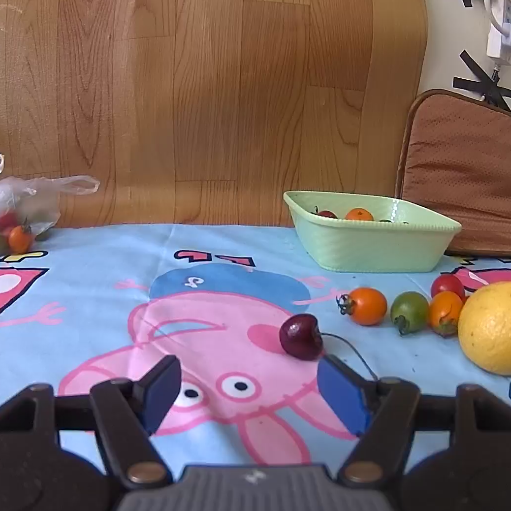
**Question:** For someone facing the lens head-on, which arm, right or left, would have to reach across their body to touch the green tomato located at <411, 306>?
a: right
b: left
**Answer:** a

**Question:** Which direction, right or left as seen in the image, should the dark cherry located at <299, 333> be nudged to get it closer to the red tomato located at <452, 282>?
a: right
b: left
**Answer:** a

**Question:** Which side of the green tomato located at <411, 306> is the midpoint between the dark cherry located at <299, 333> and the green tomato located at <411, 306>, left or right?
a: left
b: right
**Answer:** a

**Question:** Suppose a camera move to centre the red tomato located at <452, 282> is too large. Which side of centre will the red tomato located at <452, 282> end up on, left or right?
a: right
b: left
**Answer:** b

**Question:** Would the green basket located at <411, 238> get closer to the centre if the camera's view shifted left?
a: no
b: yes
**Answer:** a

